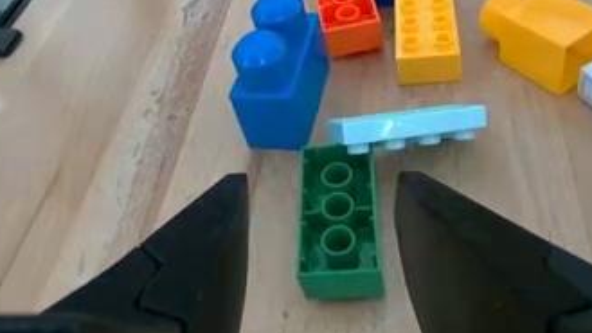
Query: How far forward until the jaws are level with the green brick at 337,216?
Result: 4.5 inches
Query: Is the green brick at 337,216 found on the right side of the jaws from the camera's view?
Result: yes
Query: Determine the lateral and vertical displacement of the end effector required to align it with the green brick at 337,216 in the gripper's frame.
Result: right 0.8 inches / down 3.1 inches
